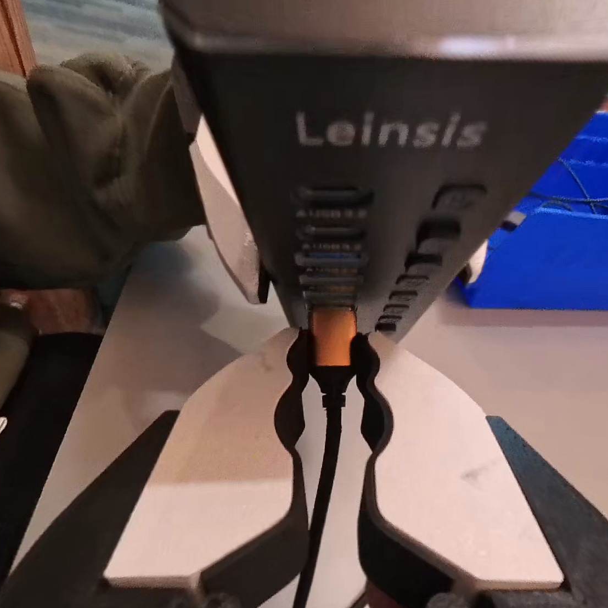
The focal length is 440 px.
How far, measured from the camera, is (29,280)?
318mm

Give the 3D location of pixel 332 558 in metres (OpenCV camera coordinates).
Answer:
(0.015, 0.132, 0.209)

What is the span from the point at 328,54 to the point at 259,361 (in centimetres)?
7.8

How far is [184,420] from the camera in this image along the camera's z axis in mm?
92

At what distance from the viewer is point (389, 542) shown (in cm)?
6.4

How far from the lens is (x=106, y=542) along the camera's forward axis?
66mm

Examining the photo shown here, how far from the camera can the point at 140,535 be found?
0.066 metres

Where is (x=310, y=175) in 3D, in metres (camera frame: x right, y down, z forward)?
(0.001, -0.017, 0.063)

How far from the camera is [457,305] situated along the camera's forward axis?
375mm

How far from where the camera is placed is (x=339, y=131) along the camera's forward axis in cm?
5.5

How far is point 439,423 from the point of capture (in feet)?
0.286

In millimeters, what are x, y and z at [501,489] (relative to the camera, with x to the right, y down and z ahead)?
(35, 33, 71)

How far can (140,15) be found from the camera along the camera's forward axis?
3.034 m
